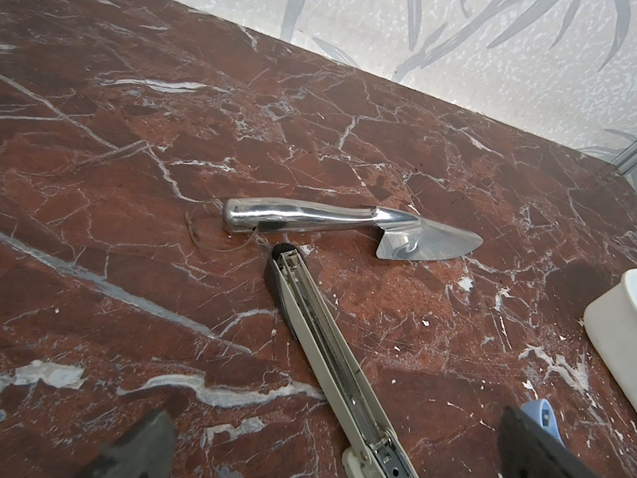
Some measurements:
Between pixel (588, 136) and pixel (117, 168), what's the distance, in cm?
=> I get 89.0 cm.
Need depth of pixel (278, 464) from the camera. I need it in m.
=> 0.199 m or so.
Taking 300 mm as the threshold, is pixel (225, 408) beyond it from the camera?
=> no
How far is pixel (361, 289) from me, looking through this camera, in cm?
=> Roughly 29.3 cm from the viewpoint.
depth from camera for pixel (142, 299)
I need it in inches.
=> Close to 9.0 in.
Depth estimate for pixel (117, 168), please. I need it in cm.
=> Maybe 28.0 cm.
